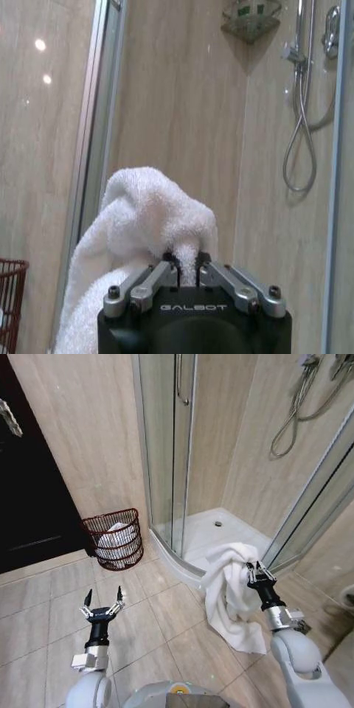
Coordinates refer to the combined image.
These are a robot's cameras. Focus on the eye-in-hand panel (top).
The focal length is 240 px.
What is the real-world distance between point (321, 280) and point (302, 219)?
0.578 ft

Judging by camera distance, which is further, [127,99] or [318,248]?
[127,99]

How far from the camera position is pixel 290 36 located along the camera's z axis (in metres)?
1.121

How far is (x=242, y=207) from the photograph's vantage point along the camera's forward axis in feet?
3.947

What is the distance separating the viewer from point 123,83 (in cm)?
101.7

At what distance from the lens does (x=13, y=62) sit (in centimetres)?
88.9

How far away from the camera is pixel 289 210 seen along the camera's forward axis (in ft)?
3.196

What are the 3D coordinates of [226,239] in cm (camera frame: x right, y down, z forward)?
(24.7, 23.5, 121.0)

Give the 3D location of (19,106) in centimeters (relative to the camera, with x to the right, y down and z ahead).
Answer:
(-59.4, -19.9, 89.2)

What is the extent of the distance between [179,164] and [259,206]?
398mm

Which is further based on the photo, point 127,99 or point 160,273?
point 127,99

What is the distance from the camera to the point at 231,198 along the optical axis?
1.234 metres

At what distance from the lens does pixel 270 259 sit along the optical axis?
101.8 cm

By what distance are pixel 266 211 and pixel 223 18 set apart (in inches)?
31.57

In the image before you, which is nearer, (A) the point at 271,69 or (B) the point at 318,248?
(B) the point at 318,248

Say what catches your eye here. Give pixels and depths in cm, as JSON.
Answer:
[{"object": "towel", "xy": [134, 236], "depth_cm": 19.2}]

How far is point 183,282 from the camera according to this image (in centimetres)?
17.9
